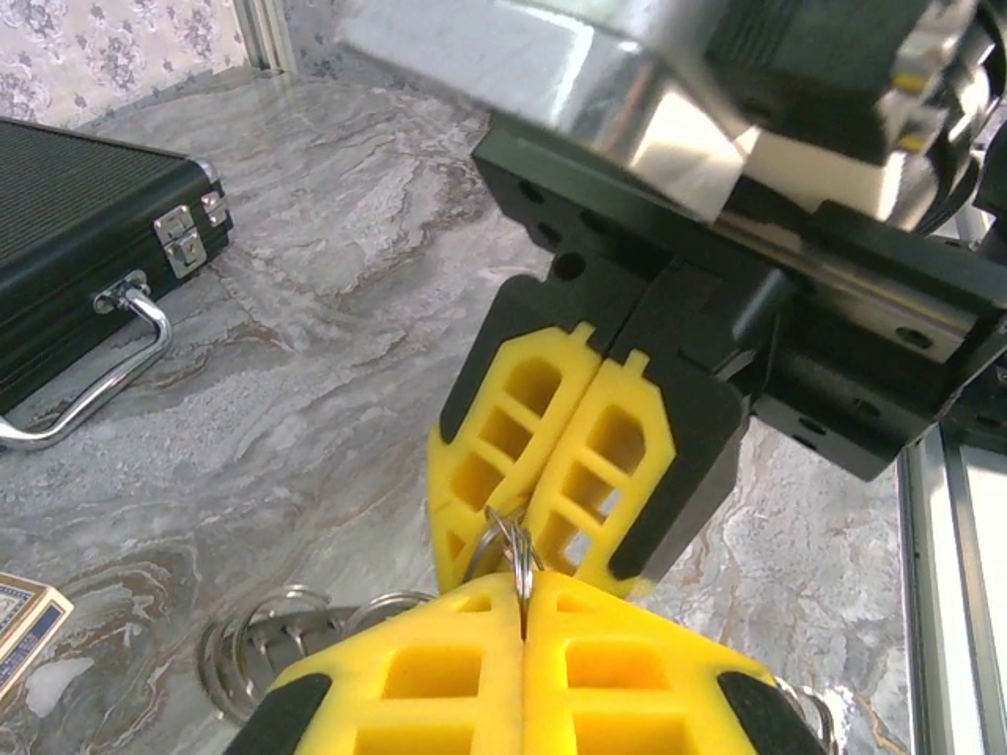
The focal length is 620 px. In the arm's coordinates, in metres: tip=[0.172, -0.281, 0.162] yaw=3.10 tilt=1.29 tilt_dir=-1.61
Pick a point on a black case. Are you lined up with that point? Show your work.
Black case: at (71, 219)
Spot straight below the gripper: below the image
Offset right in the image ≈ -0.246 m
Offset up in the image ≈ 0.260 m
Image right, in the arm's axes = (cos(yaw), sin(yaw)) = (cos(3.10), sin(3.10)) = (-0.999, 0.042)
Image up, in the arm's axes = (-sin(yaw), cos(yaw)) = (-0.042, -0.999)
Move = offset right × image right + offset up × image up = -0.246 × (-0.999, 0.042) + 0.260 × (-0.042, -0.999) = (0.235, -0.270) m
Target = tip + move = (0.172, -0.281) + (0.235, -0.270) = (0.407, -0.551) m
Length of the move = √(0.235² + (-0.270)²) = 0.358 m
Lined up (within 0.02 m)? 0.358 ≥ 0.02, so no
